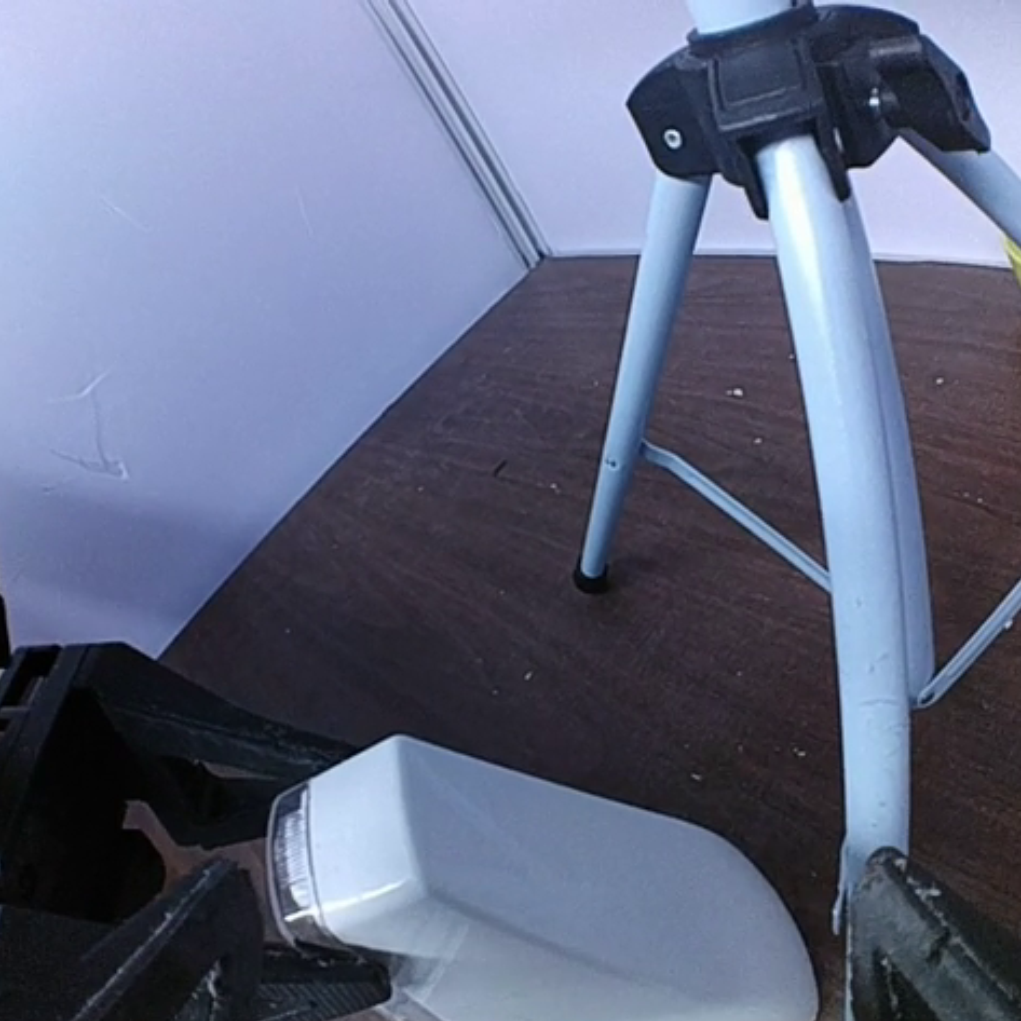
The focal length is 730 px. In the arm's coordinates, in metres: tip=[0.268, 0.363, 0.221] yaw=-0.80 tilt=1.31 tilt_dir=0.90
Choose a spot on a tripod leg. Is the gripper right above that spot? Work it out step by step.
Tripod leg: pixel (681, 199)
Going straight down, the gripper lands at: (739, 1010)
Offset right in the image ≈ 0.053 m (measured in the arm's xy plane; from this camera angle, the point appears left of the landing spot)
Offset up in the image ≈ 0.129 m
Image right, in the arm's axes = (cos(yaw), sin(yaw)) = (cos(-0.80), sin(-0.80)) = (0.697, -0.717)
Image up, in the arm's axes = (-sin(yaw), cos(yaw)) = (0.717, 0.697)
Move = offset right × image right + offset up × image up = 0.053 × (0.697, -0.717) + 0.129 × (0.717, 0.697) = (0.129, 0.052) m
Goal = tip + move = (0.268, 0.363) + (0.129, 0.052) = (0.397, 0.415) m
Distance to move = √(0.129² + 0.052²) = 0.139 m
Lined up (within 0.02 m)? 0.139 ≥ 0.02, so no
